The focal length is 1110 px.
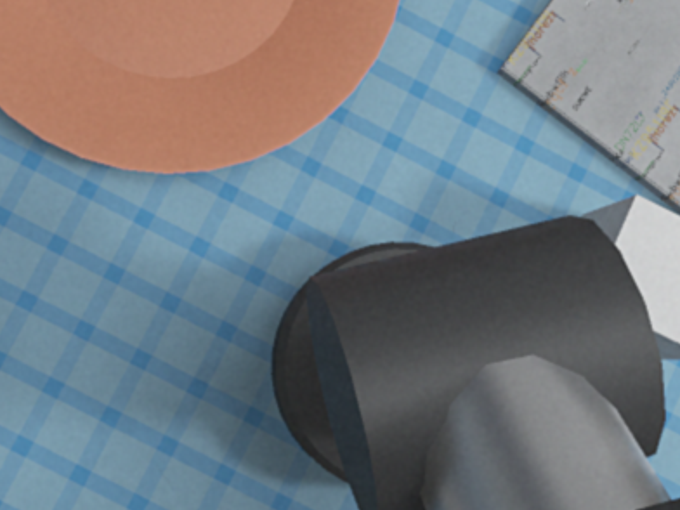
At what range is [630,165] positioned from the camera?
1.848 feet

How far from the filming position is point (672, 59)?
1.872 ft

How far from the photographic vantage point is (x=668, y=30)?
0.57m

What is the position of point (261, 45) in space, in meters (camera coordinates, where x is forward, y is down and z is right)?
(0.548, -0.104, -0.039)

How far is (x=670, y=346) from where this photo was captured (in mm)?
511

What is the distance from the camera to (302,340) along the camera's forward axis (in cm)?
50.7

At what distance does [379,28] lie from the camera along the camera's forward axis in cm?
54.4

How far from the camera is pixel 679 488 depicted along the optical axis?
1.841 feet

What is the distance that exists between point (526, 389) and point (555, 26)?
28.1cm

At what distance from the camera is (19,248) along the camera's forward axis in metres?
0.53

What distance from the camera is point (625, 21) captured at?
0.57m

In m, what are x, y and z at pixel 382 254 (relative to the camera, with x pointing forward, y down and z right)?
(0.516, 0.000, 0.020)

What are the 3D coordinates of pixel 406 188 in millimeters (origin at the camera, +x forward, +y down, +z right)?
(556, -33, 33)
